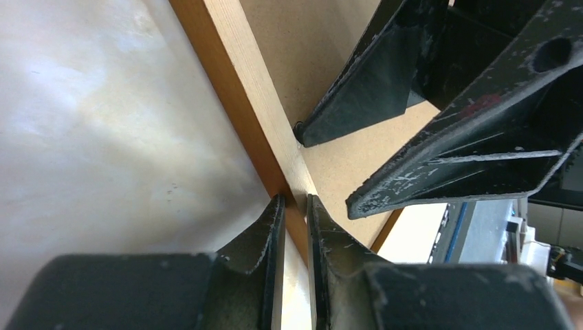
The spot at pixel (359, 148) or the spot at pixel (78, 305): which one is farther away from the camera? The spot at pixel (359, 148)
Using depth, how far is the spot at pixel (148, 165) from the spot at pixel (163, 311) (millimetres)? About 92 mm
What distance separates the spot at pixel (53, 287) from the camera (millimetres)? About 31 mm
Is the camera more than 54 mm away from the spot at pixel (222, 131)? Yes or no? Yes
